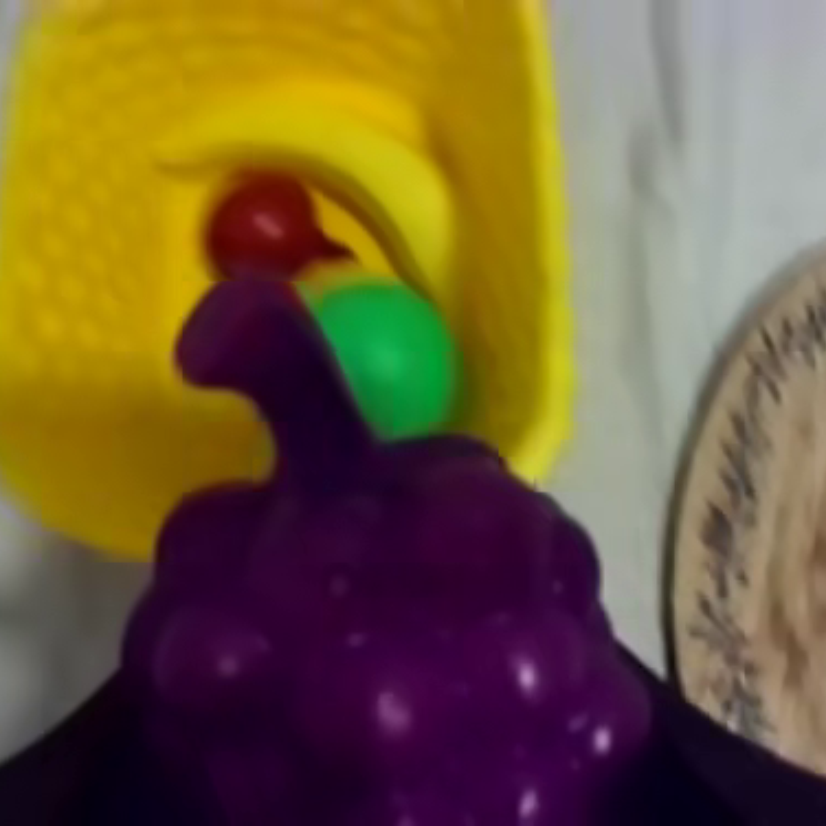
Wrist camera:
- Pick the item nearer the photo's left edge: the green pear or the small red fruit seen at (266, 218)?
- The small red fruit.
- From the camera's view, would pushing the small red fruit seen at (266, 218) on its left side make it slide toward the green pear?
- Yes.
